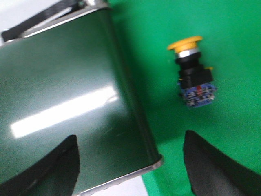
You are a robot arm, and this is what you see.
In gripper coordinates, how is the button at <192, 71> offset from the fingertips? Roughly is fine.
Right by 65 mm, up by 16 mm, forward by 117 mm.
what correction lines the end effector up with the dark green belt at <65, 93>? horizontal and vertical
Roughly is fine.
Left by 63 mm, up by 4 mm.
